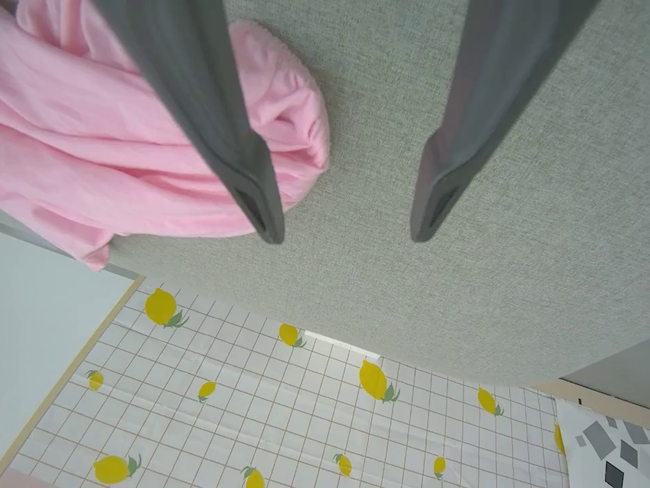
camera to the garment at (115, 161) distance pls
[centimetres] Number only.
21
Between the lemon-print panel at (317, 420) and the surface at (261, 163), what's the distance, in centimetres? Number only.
84
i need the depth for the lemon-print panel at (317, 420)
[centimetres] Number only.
80
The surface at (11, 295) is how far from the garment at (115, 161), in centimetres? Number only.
116
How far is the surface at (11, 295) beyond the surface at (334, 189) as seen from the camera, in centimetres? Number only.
80
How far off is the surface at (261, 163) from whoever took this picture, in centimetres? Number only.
9
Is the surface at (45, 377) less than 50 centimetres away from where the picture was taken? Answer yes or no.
No.
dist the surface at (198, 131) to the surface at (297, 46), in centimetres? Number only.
12
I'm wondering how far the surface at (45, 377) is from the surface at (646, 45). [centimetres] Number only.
125
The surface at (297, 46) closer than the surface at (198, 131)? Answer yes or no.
No.
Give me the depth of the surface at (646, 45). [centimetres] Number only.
12
